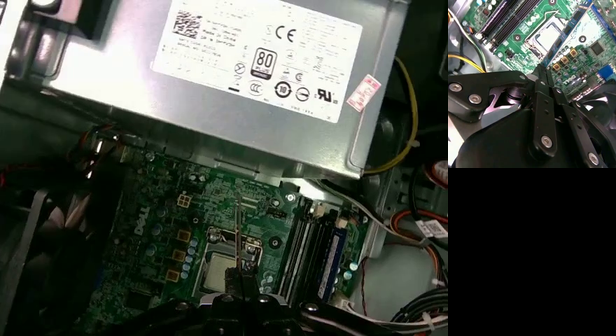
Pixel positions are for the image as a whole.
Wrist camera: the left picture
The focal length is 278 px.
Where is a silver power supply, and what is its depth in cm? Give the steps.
Pixel: (266, 77)
Edges: (47, 81), (384, 89)
Span in pixels = √((384 − 47)² + (89 − 81)²) = 337 px
Actual span ≈ 13.6 cm
Distance from the camera = focal length × actual span / span in pixels = 278 × 13.6 / 337 = 11.2 cm
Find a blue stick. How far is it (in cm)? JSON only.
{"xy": [333, 255], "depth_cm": 23.0}
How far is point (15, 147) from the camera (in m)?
0.13
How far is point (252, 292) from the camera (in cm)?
12.6
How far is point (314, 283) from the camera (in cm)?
24.3
